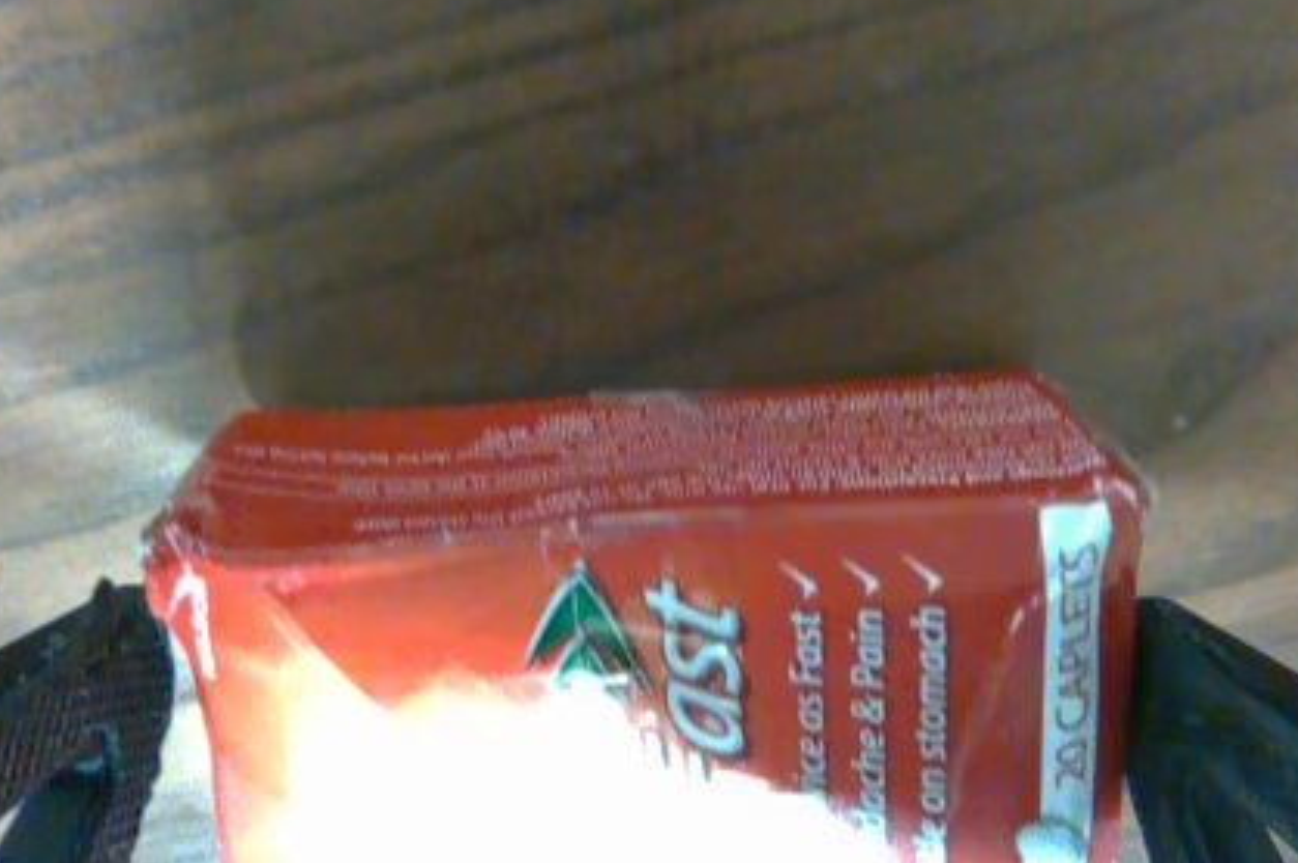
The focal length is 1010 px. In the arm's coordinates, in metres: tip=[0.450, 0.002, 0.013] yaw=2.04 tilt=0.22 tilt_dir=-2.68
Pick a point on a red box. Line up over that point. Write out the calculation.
Red box: pixel (650, 557)
Where the gripper would land: (637, 676)
Error right in the image ≈ 0.001 m
Error up in the image ≈ 0.017 m
Image right, in the arm's axes = (cos(yaw), sin(yaw)) = (cos(2.04), sin(2.04)) = (-0.452, 0.892)
Image up, in the arm's axes = (-sin(yaw), cos(yaw)) = (-0.892, -0.452)
Move = error right × image right + error up × image up = 0.001 × (-0.452, 0.892) + 0.017 × (-0.892, -0.452) = (-0.016, -0.007) m
Goal = tip + move = (0.450, 0.002) + (-0.016, -0.007) = (0.434, -0.005) m
Distance to move = √((-0.016)² + (-0.007)²) = 0.017 m
Lined up before the move (within 0.02 m)? 0.017 < 0.02, so yes
